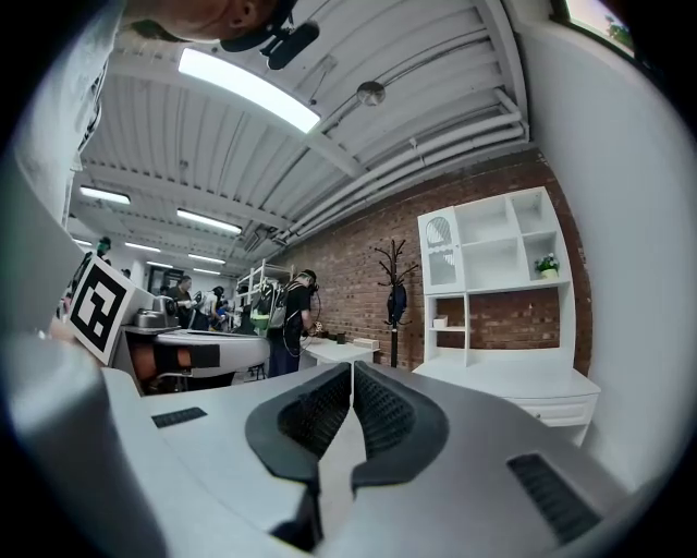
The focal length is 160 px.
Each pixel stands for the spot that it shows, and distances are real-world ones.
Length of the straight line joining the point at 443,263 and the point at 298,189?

Approx. 2.38 m

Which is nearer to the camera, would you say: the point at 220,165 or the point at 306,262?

The point at 220,165

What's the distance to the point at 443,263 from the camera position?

Approx. 1.14 m

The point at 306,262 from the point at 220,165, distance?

Approx. 2.16 m

